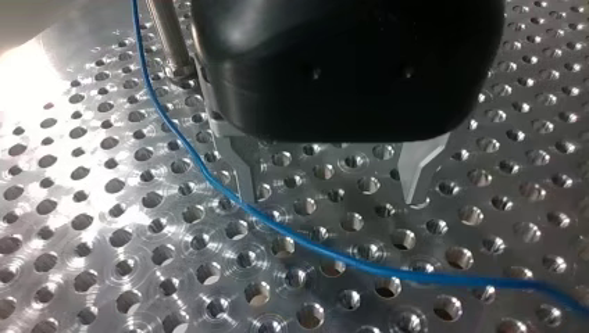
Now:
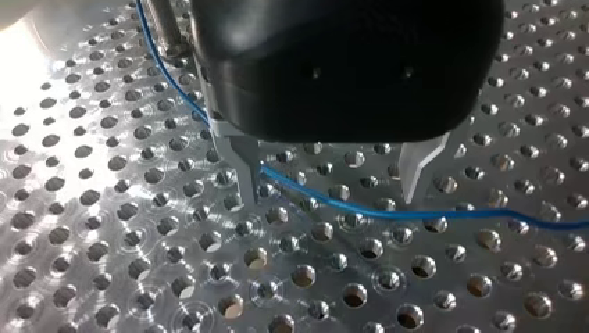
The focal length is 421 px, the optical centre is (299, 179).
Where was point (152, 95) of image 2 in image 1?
[156, 116]
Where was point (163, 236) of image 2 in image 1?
[157, 266]
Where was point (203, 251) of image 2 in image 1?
[200, 284]
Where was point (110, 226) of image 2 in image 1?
[101, 254]
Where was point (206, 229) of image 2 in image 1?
[204, 259]
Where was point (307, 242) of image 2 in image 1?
[315, 275]
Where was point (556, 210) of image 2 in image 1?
out of view
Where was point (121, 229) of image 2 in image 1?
[112, 257]
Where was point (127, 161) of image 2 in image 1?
[124, 184]
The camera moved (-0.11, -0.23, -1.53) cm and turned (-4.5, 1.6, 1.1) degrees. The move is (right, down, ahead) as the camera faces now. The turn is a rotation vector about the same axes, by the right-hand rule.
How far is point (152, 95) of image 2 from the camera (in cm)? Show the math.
Same point in image 1: (156, 116)
Lens distortion: small
Corrected for the turn = (156, 116) rotated by (4.5, -1.6, -1.1) degrees = (139, 84)
Parallax in x = 139 - 152 = -13 px
Pixels from centre = 139 - 299 = -160 px
Depth = (focal length * move right - pixels from centre * move ahead) / parallax = (421 * (-0.11) - (-160) * (-1.53)) / (-13) = (-46.31 - 244.8) / (-13) = -291.11 / (-13) = 22.4 cm
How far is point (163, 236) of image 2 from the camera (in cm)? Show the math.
Same point in image 1: (157, 266)
Lens distortion: small
Corrected for the turn = (157, 266) rotated by (4.5, -1.6, -1.1) degrees = (147, 235)
Parallax in x = 147 - 163 = -16 px
Pixels from centre = 147 - 299 = -152 px
Depth = (focal length * move right - pixels from centre * move ahead) / parallax = (421 * (-0.11) - (-152) * (-1.53)) / (-16) = (-46.31 - 232.56) / (-16) = -278.87 / (-16) = 17.4 cm
